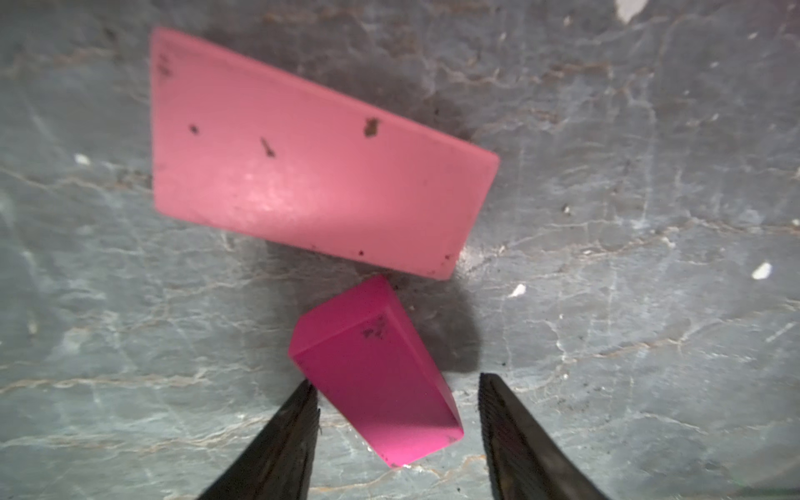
jaws-to-pink block at x=281, y=162 translation:
Left: 0.02 m; up: 0.08 m; back: 0.01 m
